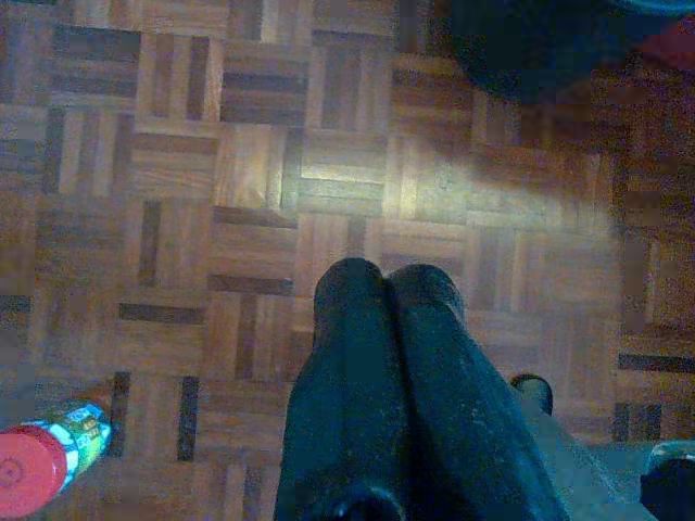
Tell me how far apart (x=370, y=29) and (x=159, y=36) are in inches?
12.26

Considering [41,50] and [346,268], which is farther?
[41,50]

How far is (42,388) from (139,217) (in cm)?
27.8

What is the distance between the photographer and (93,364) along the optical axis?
62.3 cm

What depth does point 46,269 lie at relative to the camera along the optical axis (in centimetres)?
62.4

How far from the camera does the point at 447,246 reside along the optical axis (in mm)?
649

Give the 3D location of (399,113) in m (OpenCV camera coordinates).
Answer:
(0.072, -0.219, 0.647)

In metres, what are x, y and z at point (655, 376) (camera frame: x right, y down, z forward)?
(0.466, 0.176, 0.663)

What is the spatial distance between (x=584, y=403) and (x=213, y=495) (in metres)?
0.566

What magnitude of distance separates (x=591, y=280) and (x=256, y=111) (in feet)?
1.842

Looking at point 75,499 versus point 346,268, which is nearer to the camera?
point 346,268

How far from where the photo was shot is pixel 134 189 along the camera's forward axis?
0.631m

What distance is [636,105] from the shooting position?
66.2cm

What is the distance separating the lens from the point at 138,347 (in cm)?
62.6

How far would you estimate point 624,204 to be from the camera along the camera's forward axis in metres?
0.663

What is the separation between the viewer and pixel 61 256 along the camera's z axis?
0.625 m

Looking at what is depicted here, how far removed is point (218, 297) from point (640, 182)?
25.91 inches

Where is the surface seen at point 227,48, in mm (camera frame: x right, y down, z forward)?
(-180, -313, 639)

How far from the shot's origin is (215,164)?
63.5 centimetres

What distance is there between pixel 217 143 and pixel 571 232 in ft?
1.787
